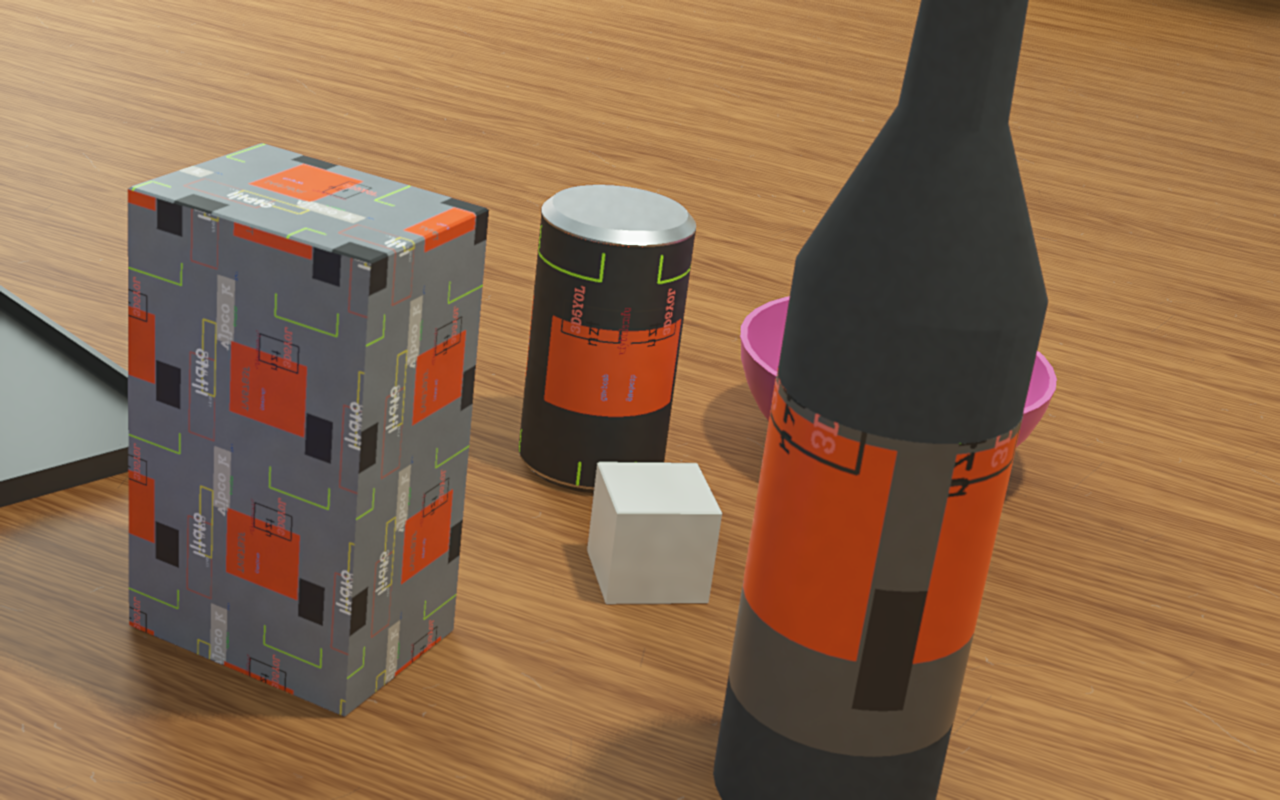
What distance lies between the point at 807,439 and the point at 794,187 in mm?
710

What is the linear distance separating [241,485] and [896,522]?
222mm

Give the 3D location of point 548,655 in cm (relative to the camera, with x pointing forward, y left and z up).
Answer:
(67.3, 3.4, -9.5)

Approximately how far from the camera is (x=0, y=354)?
0.84 m

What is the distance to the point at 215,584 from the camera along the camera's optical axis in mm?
630

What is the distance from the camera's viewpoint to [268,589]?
2.030 ft

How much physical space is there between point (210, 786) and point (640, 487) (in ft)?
0.69

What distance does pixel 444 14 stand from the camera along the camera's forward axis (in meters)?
1.56

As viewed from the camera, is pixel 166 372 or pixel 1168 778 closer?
pixel 166 372

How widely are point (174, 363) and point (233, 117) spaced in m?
0.66

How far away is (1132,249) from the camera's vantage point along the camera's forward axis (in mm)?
1191

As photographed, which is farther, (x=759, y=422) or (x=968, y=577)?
(x=759, y=422)

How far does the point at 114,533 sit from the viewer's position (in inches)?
28.18

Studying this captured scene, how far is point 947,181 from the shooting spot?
50.7 centimetres

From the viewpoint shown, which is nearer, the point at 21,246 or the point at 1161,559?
the point at 1161,559

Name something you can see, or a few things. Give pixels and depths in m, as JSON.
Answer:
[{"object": "box", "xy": [299, 417], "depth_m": 0.587}, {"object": "can", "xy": [604, 331], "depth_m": 0.757}]

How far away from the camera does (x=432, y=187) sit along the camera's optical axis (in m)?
1.14

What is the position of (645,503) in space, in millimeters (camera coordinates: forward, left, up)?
(701, -2, -40)
